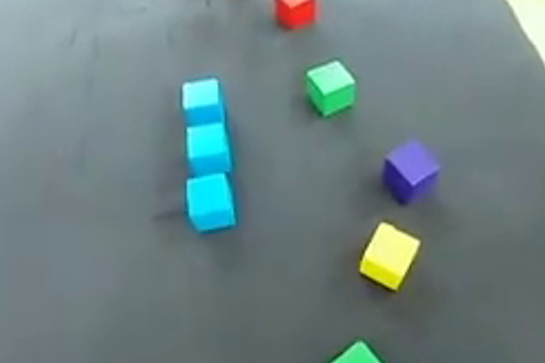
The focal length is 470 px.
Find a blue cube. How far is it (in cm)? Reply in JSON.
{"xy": [207, 192], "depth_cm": 34.5}
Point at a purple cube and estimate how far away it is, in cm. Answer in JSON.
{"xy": [410, 168], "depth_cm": 32.6}
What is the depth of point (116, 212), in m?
0.385
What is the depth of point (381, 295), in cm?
32.4
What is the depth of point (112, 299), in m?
0.354
